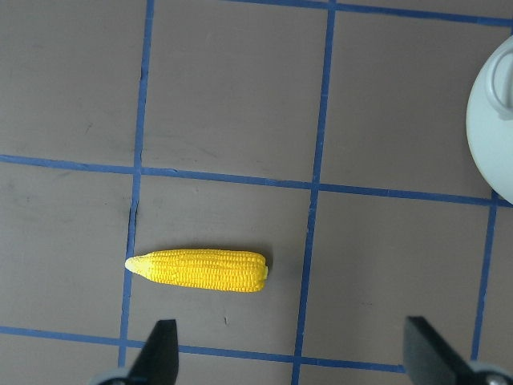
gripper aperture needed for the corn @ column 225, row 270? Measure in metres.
Around 0.047 metres
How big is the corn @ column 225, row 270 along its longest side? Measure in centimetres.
Around 18.5 centimetres
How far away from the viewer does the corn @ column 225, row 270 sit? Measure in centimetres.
Around 45.7 centimetres
